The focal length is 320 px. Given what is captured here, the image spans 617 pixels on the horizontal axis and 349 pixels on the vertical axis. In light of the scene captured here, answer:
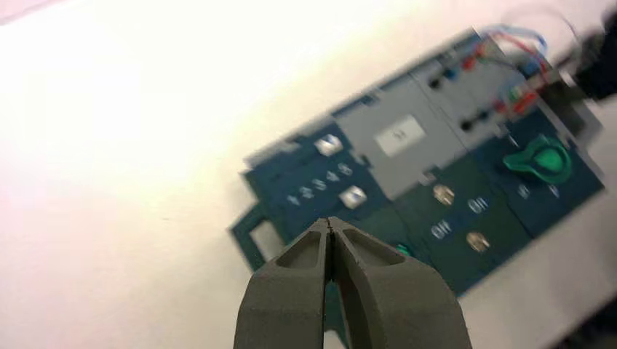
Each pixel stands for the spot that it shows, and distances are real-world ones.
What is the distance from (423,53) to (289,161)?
280 millimetres

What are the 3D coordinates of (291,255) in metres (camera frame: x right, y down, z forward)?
(-0.005, 0.024, 0.097)

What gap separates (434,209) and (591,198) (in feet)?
0.55

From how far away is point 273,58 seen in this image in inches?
17.45

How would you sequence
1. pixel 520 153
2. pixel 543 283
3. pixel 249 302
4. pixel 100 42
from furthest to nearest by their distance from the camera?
pixel 100 42, pixel 543 283, pixel 520 153, pixel 249 302

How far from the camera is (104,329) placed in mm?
358

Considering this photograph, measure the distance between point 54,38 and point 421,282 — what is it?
1.861 ft

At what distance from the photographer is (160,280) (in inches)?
14.70

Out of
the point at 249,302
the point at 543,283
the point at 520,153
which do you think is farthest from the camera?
the point at 543,283

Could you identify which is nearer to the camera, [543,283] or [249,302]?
[249,302]

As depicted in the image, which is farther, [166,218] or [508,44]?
[508,44]

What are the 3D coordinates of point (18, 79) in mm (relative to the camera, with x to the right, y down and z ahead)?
(-390, -130, 421)

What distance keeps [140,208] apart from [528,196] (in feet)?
1.45

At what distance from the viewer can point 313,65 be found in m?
0.44

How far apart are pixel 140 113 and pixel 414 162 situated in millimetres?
353

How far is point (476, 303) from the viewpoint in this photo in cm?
38.0

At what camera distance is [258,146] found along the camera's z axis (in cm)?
41.5

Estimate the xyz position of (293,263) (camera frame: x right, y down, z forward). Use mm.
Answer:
(-4, 26, 92)

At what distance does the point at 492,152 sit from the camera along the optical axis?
332 mm

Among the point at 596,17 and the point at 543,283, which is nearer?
the point at 543,283

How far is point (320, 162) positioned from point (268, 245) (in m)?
0.10

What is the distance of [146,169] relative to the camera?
15.82 inches

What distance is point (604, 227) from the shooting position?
407 millimetres
